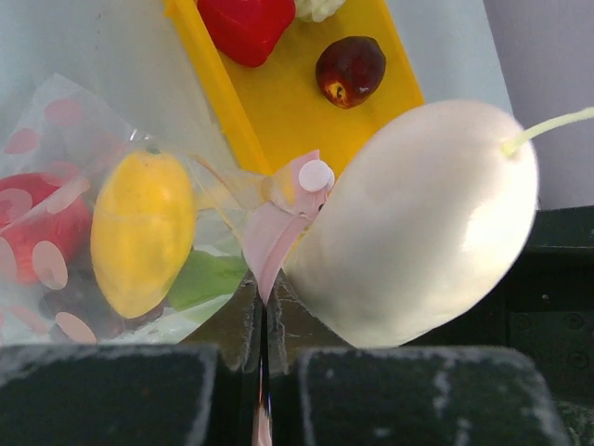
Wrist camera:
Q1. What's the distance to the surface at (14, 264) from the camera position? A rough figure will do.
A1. Approximately 0.29 meters

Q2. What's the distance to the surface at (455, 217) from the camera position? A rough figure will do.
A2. Approximately 0.10 meters

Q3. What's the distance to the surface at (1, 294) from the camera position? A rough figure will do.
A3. Approximately 0.29 meters

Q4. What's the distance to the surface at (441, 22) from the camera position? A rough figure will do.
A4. Approximately 0.62 meters

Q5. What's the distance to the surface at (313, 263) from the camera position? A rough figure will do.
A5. Approximately 0.12 meters

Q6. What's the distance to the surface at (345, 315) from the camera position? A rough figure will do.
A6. Approximately 0.12 meters

